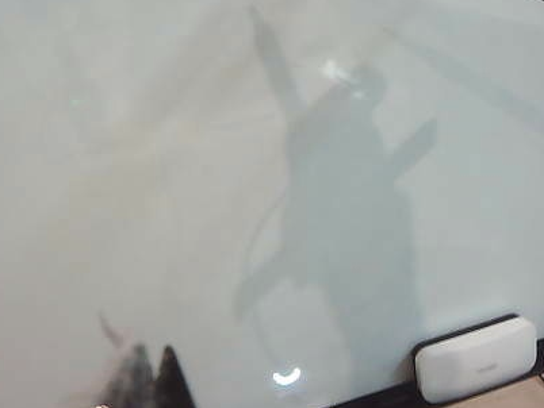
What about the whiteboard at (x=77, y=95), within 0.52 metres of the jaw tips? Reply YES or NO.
YES
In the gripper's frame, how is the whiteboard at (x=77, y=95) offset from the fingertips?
left 0.100 metres, then down 0.137 metres, then forward 0.372 metres
